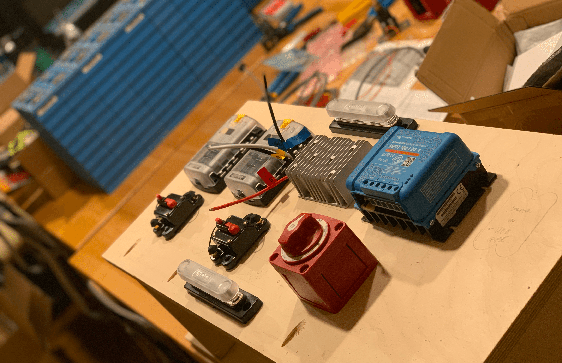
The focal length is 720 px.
How far is the black electrical wire at pixel (274, 118) from me, looking through this camera (mm)?

roughly 693 mm

What is the Euclidean distance between the red plastic switch housing at pixel (322, 260) and the black plastic base plate at pixel (368, 127) (mm)?

roughly 172 mm

How far does the black plastic base plate at pixel (368, 127) lie from the point of view of this shot (mm)?

roughly 686 mm

Measure how far the red electrical wire at pixel (252, 195) and the white paper on table at pixel (400, 92) are from each other. (Unit: mm)

roughly 313 mm

Is the red plastic switch housing at pixel (322, 260) less than 300 mm out from the lens? (yes/no)

no

